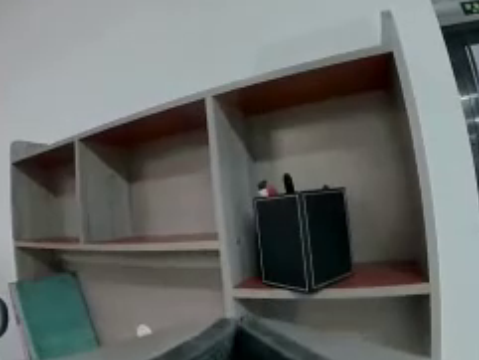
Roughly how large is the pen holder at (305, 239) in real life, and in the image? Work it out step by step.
Physical size ≈ 11.3 cm
Edge pixels: (298, 191), (307, 291)
Size in pixels = √((307 − 298)² + (291 − 191)²) = 100 px
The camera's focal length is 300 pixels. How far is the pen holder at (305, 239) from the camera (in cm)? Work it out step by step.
Depth = focal length × physical size ÷ size in pixels = 300 × 11.3 ÷ 100 = 33.9 cm
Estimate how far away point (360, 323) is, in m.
0.423
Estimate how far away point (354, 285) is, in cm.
32.8
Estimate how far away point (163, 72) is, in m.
0.622
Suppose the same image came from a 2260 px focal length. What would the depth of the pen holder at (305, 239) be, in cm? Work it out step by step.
Depth = focal length × physical size ÷ size in pixels = 2260 × 11.3 ÷ 100 = 255.4 cm
